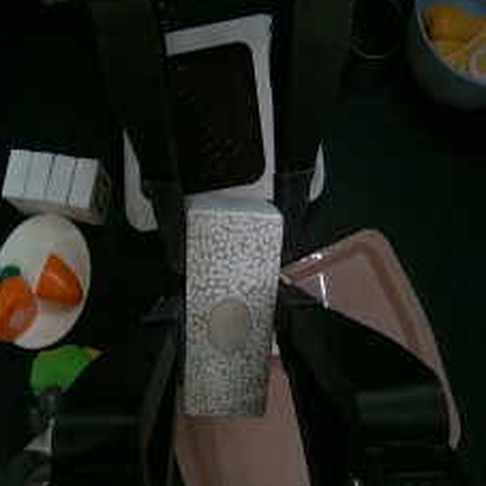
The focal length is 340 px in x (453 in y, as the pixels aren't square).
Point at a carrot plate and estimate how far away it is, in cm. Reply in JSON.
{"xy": [41, 275], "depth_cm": 32.6}
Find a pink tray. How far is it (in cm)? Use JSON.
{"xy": [377, 305], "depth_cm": 32.0}
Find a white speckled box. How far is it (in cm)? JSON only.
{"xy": [232, 305], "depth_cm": 12.7}
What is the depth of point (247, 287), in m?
0.126
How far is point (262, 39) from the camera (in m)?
0.370
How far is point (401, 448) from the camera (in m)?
0.071
